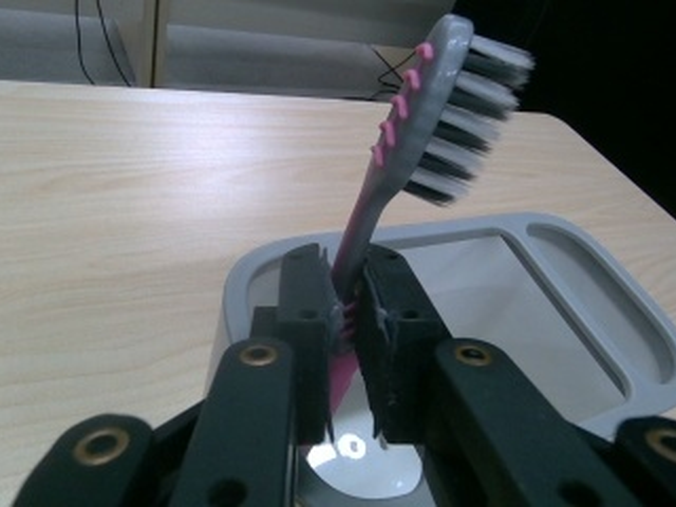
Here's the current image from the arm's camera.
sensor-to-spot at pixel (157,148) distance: 12.1 inches
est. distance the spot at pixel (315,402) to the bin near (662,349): 5.6 inches
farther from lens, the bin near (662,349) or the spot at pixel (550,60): the spot at pixel (550,60)
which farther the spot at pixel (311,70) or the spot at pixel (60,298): the spot at pixel (311,70)
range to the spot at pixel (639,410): 5.5 inches
